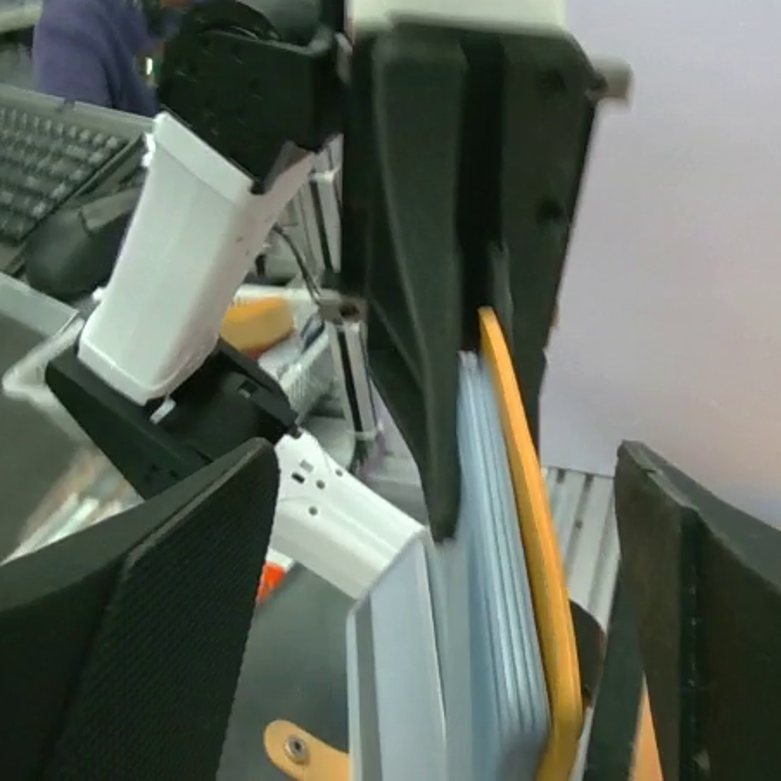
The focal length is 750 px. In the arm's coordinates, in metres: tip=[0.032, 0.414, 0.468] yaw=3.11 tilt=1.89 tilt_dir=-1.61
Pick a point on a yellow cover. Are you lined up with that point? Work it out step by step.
Yellow cover: pixel (536, 526)
Going straight down, the gripper lands at: (450, 513)
Offset right in the image ~ 0.017 m
Offset up in the image ~ -0.012 m
Image right, in the arm's axes = (cos(yaw), sin(yaw)) = (cos(3.11), sin(3.11)) = (-1.000, 0.032)
Image up, in the arm's axes = (-sin(yaw), cos(yaw)) = (-0.032, -1.000)
Move = offset right * image right + offset up * image up = 0.017 * (-1.000, 0.032) + (-0.012) * (-0.032, -1.000) = (-0.017, 0.013) m
New position = tip + move = (0.032, 0.414) + (-0.017, 0.013) = (0.015, 0.427) m
Distance to move = sqrt((-0.017)**2 + 0.013**2) = 0.021 m
Lined up (within 0.02 m)? 0.021 >= 0.02, so no
